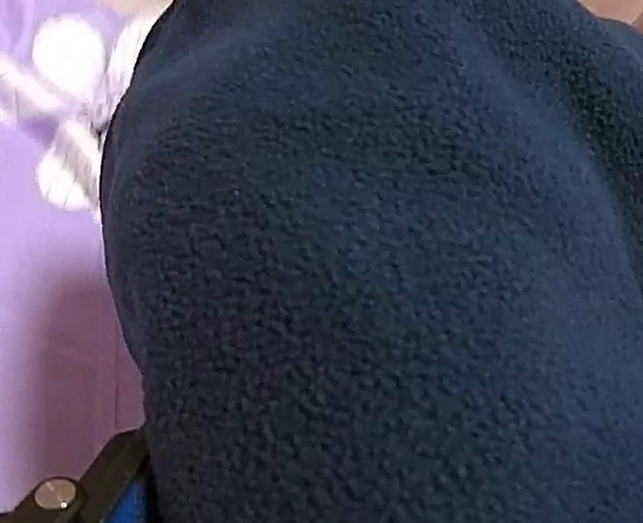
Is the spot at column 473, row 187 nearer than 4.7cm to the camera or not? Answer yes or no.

no

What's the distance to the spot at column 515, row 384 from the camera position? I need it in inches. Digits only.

2.9

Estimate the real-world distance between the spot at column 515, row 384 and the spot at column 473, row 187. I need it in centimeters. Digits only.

3.0

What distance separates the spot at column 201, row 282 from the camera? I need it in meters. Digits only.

0.088

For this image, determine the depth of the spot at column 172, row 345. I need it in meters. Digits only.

0.089

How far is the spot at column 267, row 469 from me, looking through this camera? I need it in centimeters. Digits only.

7.5

